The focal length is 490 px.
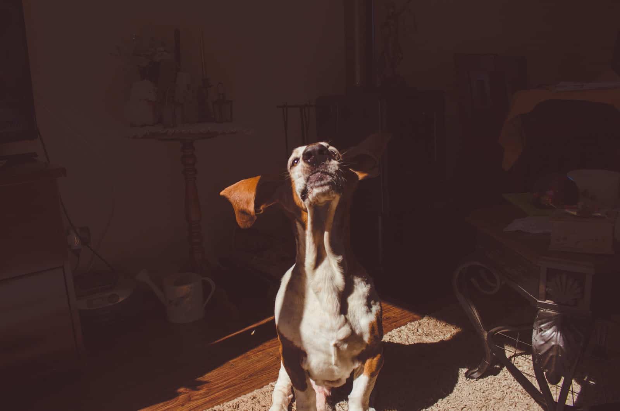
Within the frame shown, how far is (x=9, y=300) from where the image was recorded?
171 centimetres

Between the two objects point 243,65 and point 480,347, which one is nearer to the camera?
point 480,347

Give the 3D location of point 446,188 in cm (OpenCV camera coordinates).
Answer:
(84, -11, 302)

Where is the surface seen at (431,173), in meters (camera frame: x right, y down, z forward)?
(0.69, -0.18, 2.79)

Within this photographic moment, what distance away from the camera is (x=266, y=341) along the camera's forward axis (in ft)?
6.79

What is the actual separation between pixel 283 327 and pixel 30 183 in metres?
1.10

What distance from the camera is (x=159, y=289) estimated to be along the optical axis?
2.29 meters

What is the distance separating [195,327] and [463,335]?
46.2 inches

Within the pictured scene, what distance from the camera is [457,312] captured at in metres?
2.21

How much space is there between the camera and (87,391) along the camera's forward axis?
70.2 inches

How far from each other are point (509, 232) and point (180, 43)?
193cm

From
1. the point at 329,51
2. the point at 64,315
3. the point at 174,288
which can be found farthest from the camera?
the point at 329,51

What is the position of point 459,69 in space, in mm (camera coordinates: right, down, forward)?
(953, -864, 3119)

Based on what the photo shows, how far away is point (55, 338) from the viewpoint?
71.8 inches

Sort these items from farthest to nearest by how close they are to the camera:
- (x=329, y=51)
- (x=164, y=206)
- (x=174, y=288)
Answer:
(x=329, y=51) > (x=164, y=206) > (x=174, y=288)

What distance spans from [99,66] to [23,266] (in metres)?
1.08

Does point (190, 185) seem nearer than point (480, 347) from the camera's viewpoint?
No

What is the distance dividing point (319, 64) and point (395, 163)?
958 millimetres

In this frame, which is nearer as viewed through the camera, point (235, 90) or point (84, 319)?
point (84, 319)

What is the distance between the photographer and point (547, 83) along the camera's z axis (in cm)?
333

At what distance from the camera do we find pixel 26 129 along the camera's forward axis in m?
1.92

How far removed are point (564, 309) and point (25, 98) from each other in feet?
6.48

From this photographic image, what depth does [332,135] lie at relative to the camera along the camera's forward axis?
284 centimetres
